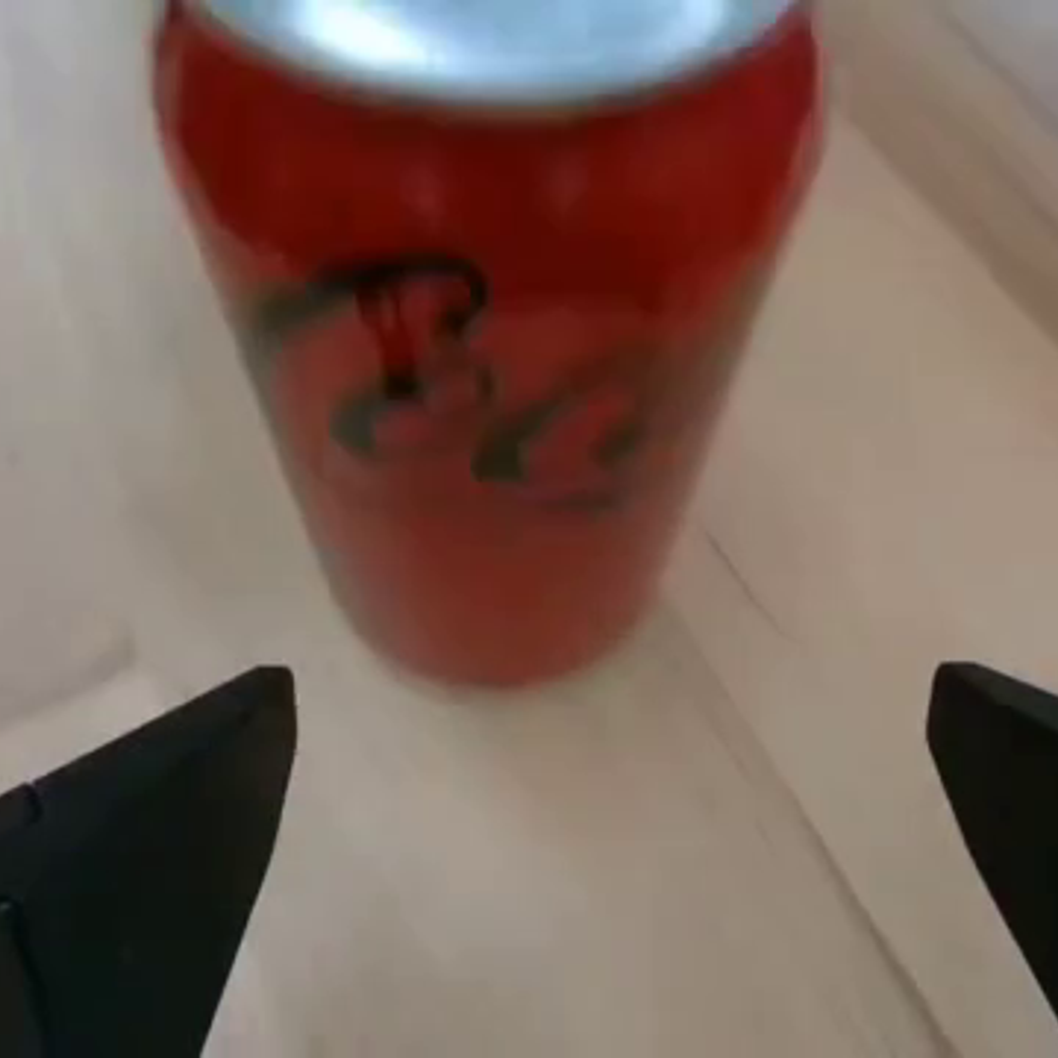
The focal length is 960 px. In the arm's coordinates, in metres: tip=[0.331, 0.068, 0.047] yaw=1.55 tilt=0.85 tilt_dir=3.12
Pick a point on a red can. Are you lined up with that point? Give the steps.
Red can: pixel (492, 177)
Spot straight below the gripper: (595, 814)
Offset right in the picture ≈ -0.015 m
Offset up in the picture ≈ 0.027 m
Picture right, in the arm's axes = (cos(yaw), sin(yaw)) = (cos(1.55), sin(1.55)) = (0.021, 1.000)
Picture up, in the arm's axes = (-sin(yaw), cos(yaw)) = (-1.000, 0.021)
Move = offset right × picture right + offset up × picture up = -0.015 × (0.021, 1.000) + 0.027 × (-1.000, 0.021) = (-0.027, -0.014) m
Goal = tip + move = (0.331, 0.068) + (-0.027, -0.014) = (0.304, 0.054) m
Length of the move = √((-0.027)² + (-0.014)²) = 0.030 m
Lined up (within 0.02 m)? 0.030 ≥ 0.02, so no
